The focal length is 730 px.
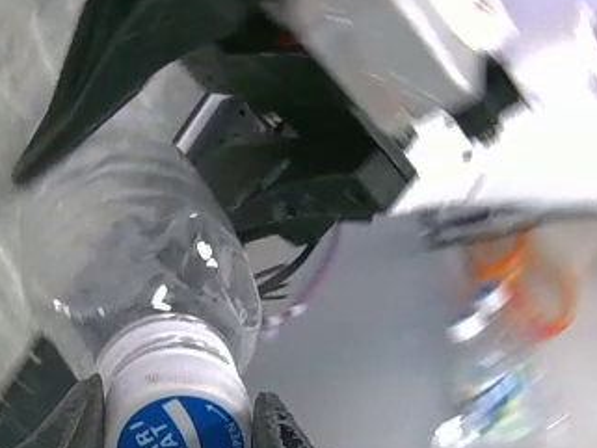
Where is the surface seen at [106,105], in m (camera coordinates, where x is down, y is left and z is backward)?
(-0.039, 0.063, -0.240)

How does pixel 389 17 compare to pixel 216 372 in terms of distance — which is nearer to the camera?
pixel 216 372

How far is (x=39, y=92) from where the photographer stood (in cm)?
43.0

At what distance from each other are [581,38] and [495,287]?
0.680 m

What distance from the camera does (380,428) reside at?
2.104 ft

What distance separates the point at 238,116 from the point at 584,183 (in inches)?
9.98

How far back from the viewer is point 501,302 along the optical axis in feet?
2.728

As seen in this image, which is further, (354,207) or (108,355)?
(354,207)

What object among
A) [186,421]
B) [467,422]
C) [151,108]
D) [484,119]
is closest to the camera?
[186,421]

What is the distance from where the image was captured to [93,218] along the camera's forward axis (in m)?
0.217

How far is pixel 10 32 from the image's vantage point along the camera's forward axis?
423 millimetres

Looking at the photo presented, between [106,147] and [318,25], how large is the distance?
0.357 ft

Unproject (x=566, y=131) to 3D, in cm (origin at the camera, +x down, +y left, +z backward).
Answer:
(-4.7, -13.9, -40.6)

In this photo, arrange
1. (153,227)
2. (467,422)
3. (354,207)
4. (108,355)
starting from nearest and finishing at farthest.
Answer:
1. (108,355)
2. (153,227)
3. (354,207)
4. (467,422)

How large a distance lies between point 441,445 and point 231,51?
0.583 meters

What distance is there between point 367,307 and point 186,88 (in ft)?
0.850

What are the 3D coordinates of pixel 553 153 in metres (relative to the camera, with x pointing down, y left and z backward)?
(-0.036, -0.133, -0.406)

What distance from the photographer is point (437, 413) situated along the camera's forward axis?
737mm

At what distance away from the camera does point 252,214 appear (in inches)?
10.49

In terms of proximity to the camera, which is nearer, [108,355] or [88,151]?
[108,355]

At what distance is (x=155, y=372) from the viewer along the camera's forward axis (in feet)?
0.436

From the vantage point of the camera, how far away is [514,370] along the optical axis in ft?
2.520

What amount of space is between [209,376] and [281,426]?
1.8 centimetres
